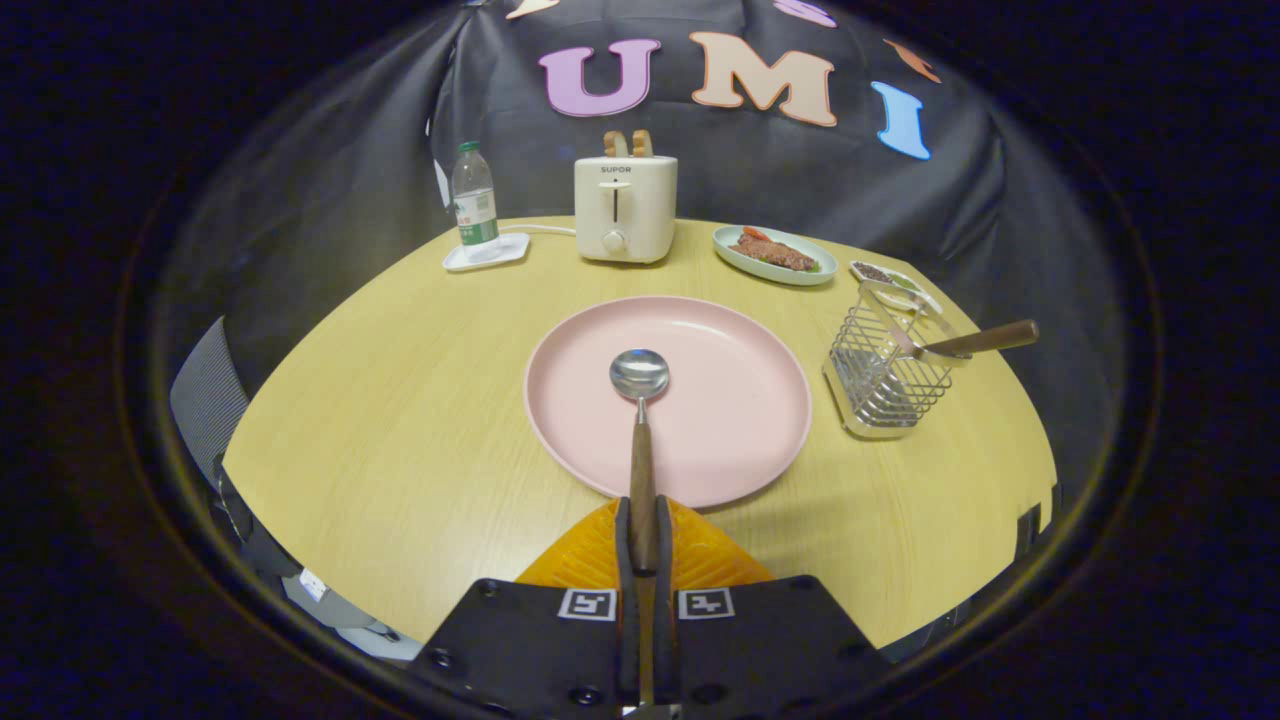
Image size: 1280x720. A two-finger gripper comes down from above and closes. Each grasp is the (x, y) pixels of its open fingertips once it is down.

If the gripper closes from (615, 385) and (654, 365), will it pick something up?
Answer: No

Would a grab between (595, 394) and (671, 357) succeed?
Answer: Yes

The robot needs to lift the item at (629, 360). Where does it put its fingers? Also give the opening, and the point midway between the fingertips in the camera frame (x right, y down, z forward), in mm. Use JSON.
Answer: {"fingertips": [[595, 374], [678, 396]], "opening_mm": 69, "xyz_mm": [-9, 10, 248]}

